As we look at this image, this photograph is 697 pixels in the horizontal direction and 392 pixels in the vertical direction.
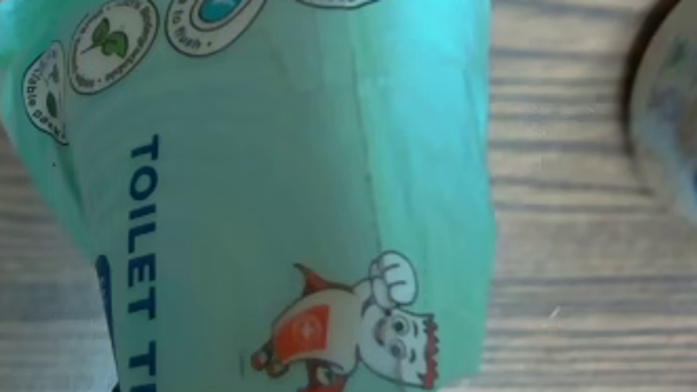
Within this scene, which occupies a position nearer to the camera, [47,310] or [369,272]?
[369,272]

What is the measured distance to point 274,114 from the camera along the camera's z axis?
0.07m

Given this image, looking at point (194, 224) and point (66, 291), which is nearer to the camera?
point (194, 224)

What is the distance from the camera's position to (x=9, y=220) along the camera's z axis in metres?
0.14

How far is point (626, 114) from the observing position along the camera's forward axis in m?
0.17

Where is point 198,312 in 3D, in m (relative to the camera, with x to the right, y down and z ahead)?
(-0.015, 0.012, 0.069)

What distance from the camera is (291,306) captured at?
2.63 inches

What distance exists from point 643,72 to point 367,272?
11.3cm

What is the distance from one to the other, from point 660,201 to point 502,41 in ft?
0.19

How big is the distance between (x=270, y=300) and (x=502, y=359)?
12.9 cm

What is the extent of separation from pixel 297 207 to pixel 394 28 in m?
0.02

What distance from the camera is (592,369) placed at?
0.625ft

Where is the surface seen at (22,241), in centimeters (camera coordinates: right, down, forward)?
(-7.4, 1.0, 14.7)

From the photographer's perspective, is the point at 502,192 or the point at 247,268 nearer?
the point at 247,268

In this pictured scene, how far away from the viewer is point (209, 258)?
6.9cm

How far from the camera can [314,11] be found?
7.0 centimetres

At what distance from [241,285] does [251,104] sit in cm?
1.9

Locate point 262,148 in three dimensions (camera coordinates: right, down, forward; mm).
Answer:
(-9, -5, 70)

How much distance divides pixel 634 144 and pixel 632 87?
1.3 cm

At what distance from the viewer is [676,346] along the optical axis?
193 mm

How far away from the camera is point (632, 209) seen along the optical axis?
17.5cm
